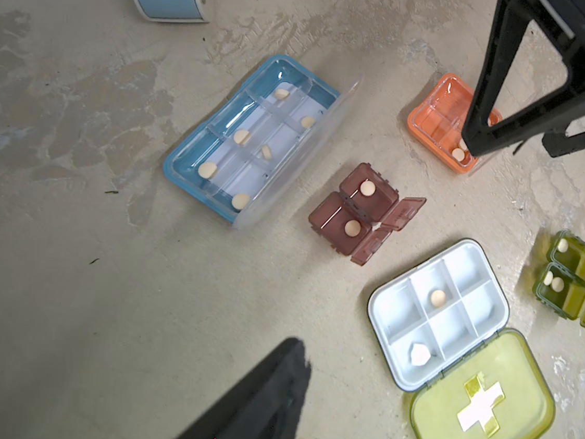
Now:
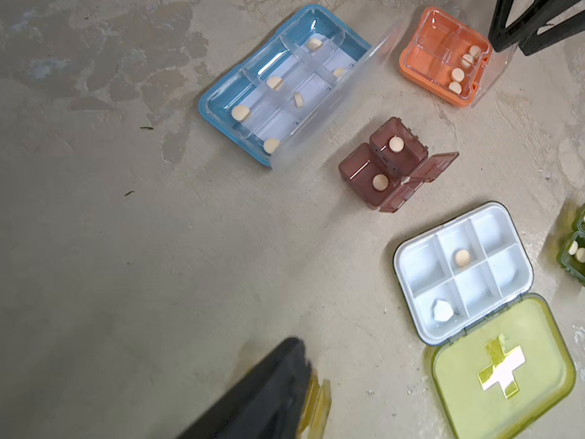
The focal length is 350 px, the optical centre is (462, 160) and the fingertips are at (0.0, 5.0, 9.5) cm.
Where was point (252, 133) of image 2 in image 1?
[220, 189]
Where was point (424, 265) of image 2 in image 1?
[400, 309]
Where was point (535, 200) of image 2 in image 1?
[509, 232]
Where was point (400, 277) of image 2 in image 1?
[375, 323]
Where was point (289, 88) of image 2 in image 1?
[257, 141]
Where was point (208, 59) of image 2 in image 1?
[173, 116]
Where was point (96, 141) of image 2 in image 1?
[58, 210]
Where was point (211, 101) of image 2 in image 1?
[177, 161]
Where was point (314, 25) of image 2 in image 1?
[281, 75]
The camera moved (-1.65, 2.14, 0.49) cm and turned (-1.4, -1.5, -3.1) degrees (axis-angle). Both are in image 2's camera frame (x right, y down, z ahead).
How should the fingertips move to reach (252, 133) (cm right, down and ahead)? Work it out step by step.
In image 1: (220, 189)
Lens distortion: small, but non-square pixels can throw off triangulation
Depth by eye ~ 23.5 cm
Right of the camera = (x - centre x) * depth / focal length = (252 - 462) * 23.5 / 350 = -14.1 cm
Down from the camera = (y - centre y) * depth / focal length = (133 - 160) * 23.5 / 350 = -1.8 cm
Offset = (right, down, depth) - fingertips = (-14.1, -1.8, 23.5) - (0.0, 5.0, 9.5) = (-14.1, -6.8, 14.0) cm
If I closed now, would that point be between the fingertips? no
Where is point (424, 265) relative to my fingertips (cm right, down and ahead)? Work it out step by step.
In image 1: (400, 309)
Lens distortion: small, but non-square pixels can throw off triangulation
Depth by eye ~ 24.2 cm
Right of the camera ~ -2.6 cm
Down from the camera ~ 6.8 cm
Offset = (right, down, depth) - fingertips = (-2.6, 6.8, 24.2) - (0.0, 5.0, 9.5) = (-2.6, 1.8, 14.7) cm
If I closed now, would that point be between the fingertips? no
